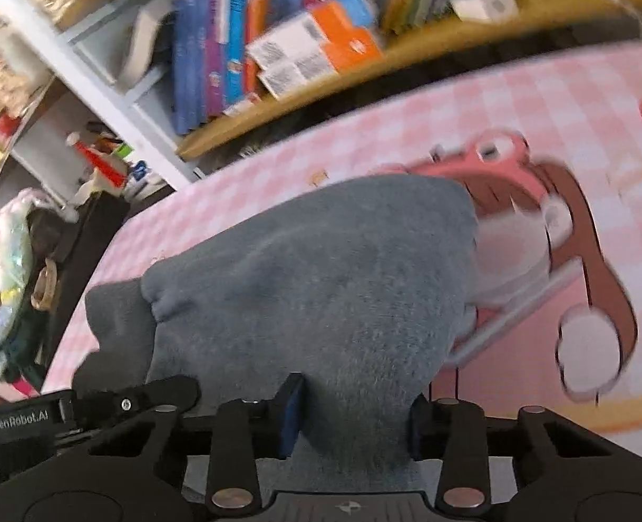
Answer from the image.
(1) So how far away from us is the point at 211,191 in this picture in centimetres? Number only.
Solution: 50.1
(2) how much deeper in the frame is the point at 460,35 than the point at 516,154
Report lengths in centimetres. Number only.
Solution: 8.6
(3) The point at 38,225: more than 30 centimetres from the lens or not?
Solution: Yes.
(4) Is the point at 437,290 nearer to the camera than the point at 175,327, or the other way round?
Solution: point at 437,290
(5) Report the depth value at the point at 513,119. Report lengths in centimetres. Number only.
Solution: 27.3
